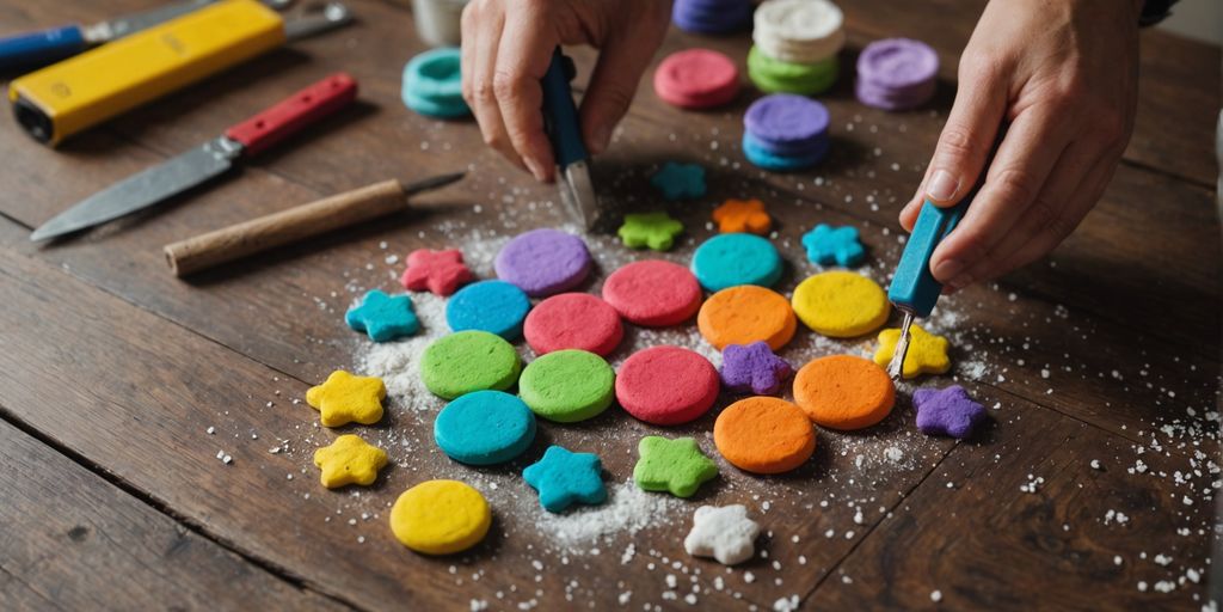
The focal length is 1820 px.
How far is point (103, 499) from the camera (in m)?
0.760
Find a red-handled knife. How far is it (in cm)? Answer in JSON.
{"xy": [206, 158], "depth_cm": 94.1}
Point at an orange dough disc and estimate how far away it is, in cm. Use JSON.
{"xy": [844, 392], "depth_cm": 78.8}
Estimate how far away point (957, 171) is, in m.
0.768
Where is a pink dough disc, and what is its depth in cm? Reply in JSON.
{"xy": [573, 324], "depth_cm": 83.0}
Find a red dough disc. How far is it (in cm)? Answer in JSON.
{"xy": [667, 385], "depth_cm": 79.4}
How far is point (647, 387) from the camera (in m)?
0.793
